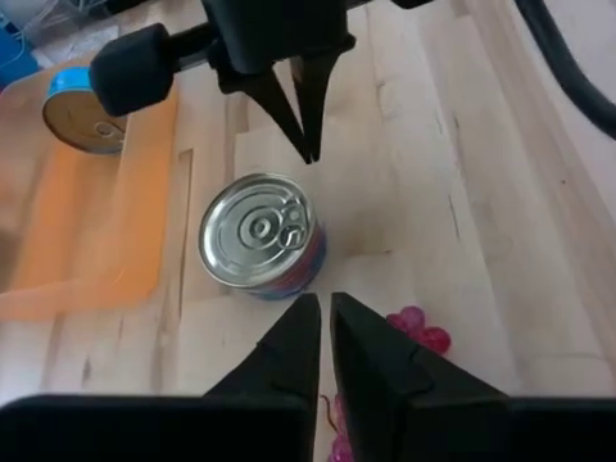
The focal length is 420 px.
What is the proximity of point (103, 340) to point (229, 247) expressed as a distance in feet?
0.474

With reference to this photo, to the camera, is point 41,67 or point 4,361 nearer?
point 4,361

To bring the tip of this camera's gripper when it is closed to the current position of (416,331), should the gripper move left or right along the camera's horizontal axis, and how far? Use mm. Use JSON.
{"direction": "right", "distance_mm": 56}

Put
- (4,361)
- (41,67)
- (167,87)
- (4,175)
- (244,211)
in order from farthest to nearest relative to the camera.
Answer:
1. (41,67)
2. (4,175)
3. (4,361)
4. (244,211)
5. (167,87)

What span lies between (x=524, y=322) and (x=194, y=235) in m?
0.248

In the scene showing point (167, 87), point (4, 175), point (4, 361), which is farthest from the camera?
point (4, 175)

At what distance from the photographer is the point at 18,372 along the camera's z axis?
0.338 meters

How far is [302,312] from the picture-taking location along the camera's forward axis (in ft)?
0.303

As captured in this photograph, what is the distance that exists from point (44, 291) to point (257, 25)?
0.827ft

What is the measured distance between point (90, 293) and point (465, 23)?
37.5 cm

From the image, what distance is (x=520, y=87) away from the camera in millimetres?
314

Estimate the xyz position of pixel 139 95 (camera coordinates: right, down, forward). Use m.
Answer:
(-0.083, -0.066, 0.199)

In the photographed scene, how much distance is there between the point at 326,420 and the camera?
0.252m

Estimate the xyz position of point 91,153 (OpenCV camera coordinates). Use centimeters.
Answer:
(-23.3, -8.3, 43.4)

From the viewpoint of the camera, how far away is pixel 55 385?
12.68 inches

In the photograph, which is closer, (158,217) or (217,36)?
(217,36)

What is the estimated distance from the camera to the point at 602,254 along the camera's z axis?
0.248 meters

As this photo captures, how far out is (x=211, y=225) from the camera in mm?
290

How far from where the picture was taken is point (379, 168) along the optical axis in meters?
0.320

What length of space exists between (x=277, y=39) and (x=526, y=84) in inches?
9.28

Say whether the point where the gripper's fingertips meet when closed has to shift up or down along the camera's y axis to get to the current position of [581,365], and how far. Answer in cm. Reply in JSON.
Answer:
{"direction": "down", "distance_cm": 5.2}

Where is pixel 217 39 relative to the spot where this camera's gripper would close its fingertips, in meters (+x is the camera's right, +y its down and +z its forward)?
(-0.050, -0.115, 0.094)

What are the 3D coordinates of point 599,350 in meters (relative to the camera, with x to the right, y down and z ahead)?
(0.156, 0.064, 0.228)

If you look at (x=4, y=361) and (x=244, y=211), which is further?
(x=4, y=361)

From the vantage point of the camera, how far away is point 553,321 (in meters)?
0.240

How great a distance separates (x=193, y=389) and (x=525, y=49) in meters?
0.356

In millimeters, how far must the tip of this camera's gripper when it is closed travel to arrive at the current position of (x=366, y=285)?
177
